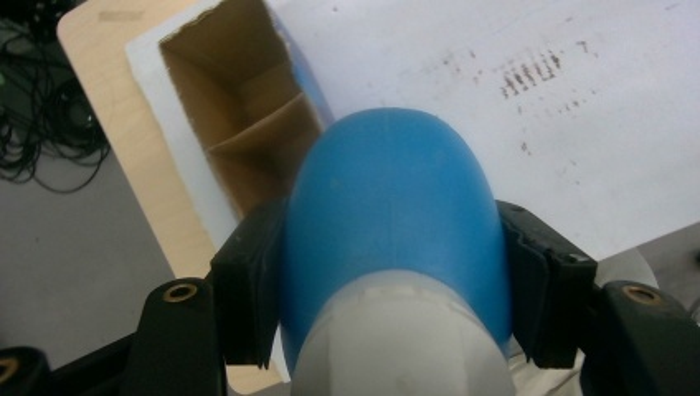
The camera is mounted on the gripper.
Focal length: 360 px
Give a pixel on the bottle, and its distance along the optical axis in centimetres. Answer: x=397, y=223, 7.8 cm
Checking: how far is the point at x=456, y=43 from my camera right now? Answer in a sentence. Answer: In this image, the depth of the point at x=456, y=43 is roughly 42.3 cm.
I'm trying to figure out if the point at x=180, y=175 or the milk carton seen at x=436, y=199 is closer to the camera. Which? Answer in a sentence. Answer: I can't find the milk carton in this picture.
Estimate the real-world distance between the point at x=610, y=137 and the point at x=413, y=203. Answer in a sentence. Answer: Measured in 3D, the distance from the point at x=610, y=137 to the point at x=413, y=203 is 44.6 cm.
